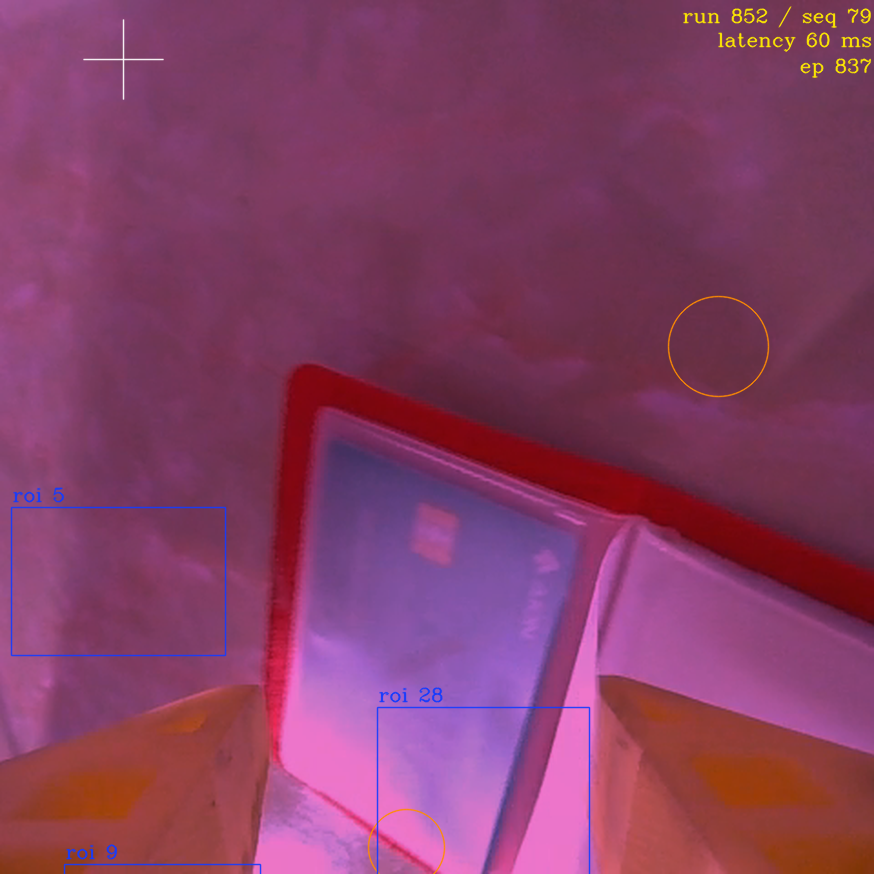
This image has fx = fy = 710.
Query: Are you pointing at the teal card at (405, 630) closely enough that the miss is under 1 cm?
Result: no
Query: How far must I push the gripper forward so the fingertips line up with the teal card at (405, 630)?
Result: approximately 4.5 cm
